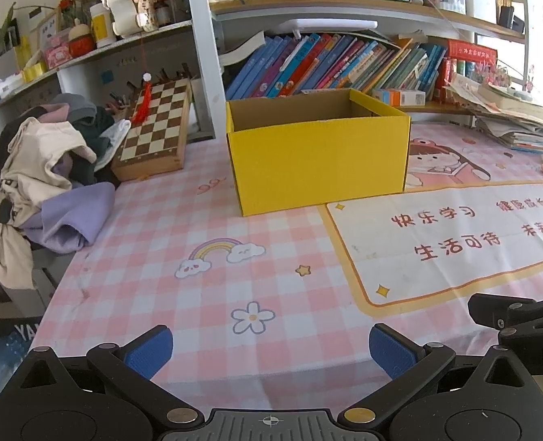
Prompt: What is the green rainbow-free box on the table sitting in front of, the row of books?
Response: The box in front of the row of books is yellow, not green.

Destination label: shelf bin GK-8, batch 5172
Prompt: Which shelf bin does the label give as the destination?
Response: The label gives shelf bin GK-8 as the destination.

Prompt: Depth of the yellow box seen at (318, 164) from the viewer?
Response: Roughly 37.5 cm

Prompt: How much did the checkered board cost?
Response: I can't tell its price from here.

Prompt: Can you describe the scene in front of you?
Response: I see a pink checked tabletop decorated with a rainbow, a flower and stars, with an open yellow box standing on it. Behind the box is a row of books on a shelf, and a checkered board leans at the back left. A pile of clothes sits off to the left, and my gripper is at the bottom of the view.

